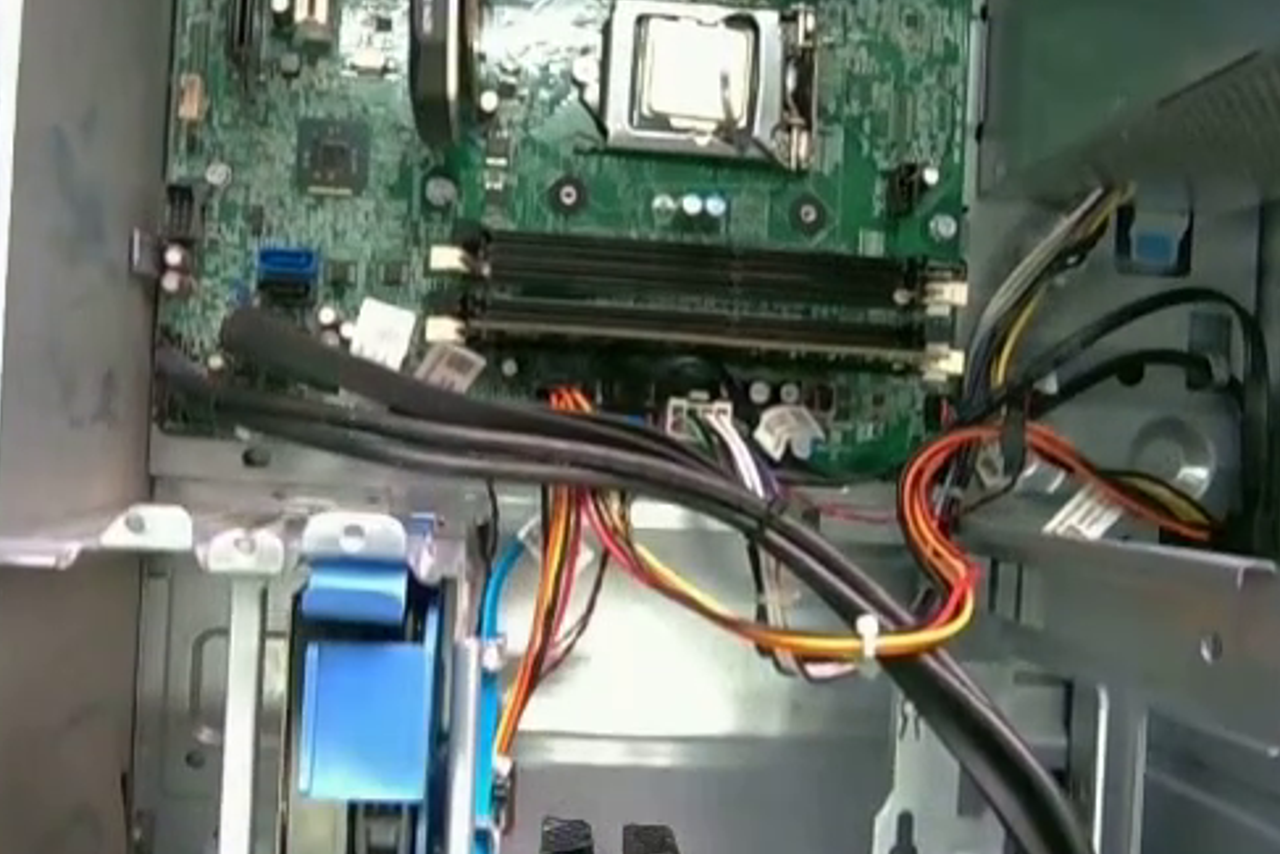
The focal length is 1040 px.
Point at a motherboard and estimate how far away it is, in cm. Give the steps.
Position in the image: (558, 98)
Opposite edges: (171, 109), (966, 146)
Size in the image = √((966 - 171)² + (146 - 109)²) = 796 px
True size ≈ 24.3 cm
Distance = focal length × true size / size in the image = 1040 × 24.3 / 796 = 31.7 cm
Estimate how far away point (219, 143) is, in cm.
30.8
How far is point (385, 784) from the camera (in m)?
0.17
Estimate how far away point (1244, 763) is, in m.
0.20
